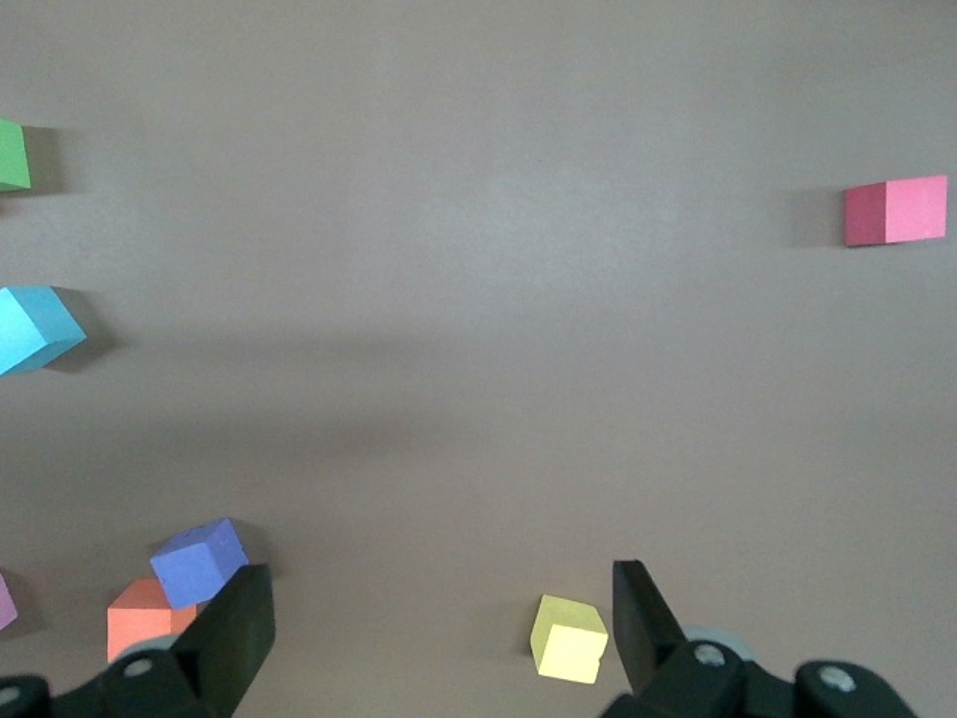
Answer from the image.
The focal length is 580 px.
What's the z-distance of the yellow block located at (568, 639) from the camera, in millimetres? Looking through the camera, the yellow block located at (568, 639) is about 597 millimetres away.
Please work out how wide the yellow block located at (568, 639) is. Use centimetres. The real width of the yellow block located at (568, 639) is roughly 8.0 centimetres.
